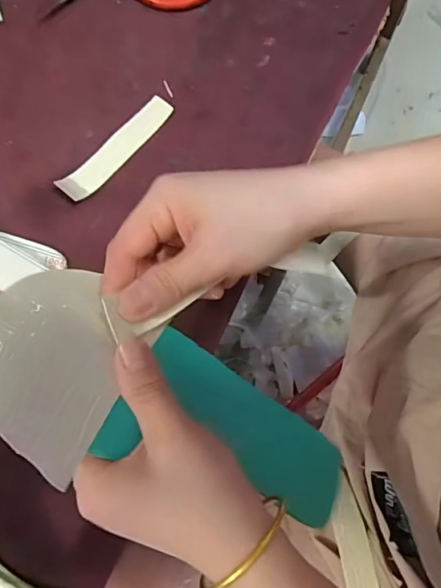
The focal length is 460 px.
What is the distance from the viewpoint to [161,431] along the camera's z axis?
0.225 m

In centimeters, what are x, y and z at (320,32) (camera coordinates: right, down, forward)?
(9.6, -25.2, 42.9)

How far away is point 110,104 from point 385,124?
0.931 meters

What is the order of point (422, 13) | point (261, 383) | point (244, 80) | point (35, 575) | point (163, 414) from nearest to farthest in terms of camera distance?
point (163, 414) → point (35, 575) → point (244, 80) → point (261, 383) → point (422, 13)

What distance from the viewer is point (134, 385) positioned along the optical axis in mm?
233

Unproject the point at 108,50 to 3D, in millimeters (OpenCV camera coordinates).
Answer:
(-104, -228, 428)

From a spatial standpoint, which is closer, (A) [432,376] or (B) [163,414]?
(B) [163,414]

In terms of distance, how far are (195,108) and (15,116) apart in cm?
16.1

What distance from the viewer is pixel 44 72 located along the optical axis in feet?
1.406

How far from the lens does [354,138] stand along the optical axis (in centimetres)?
114.7

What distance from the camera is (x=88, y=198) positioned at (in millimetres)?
389

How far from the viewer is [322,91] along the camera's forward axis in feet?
1.379

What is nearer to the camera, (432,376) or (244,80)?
(432,376)

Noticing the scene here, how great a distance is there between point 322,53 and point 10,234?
12.81 inches

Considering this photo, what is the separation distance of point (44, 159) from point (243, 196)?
0.801ft

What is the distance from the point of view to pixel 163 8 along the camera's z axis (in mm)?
439

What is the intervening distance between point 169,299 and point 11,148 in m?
0.262

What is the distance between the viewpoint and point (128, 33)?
1.421 ft

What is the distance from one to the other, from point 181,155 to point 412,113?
99.5 cm

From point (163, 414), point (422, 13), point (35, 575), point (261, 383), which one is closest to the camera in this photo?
point (163, 414)

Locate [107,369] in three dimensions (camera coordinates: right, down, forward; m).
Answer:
(-0.058, 0.038, 0.240)

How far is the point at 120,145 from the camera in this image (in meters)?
0.400

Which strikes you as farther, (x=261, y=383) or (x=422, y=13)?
(x=422, y=13)
